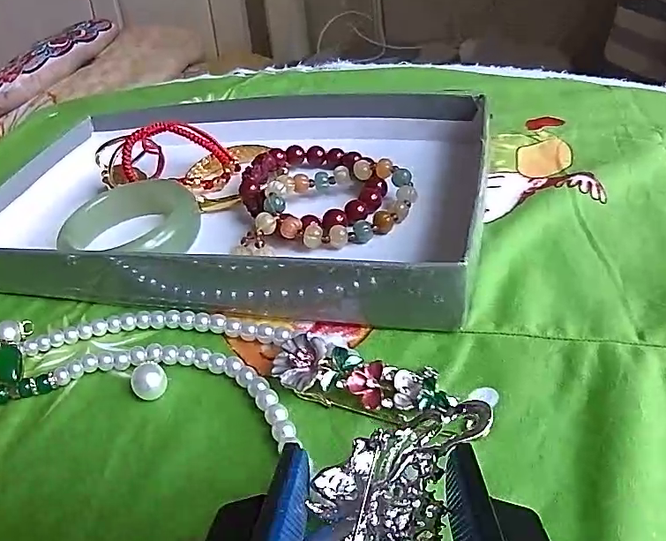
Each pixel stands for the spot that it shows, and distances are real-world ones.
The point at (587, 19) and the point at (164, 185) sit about 98.9 cm from each other.
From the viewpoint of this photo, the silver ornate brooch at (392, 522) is 10.6 cm away.
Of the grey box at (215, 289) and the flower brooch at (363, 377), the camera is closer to the flower brooch.
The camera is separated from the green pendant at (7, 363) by 20.4 cm.
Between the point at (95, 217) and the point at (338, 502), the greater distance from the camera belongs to the point at (95, 217).
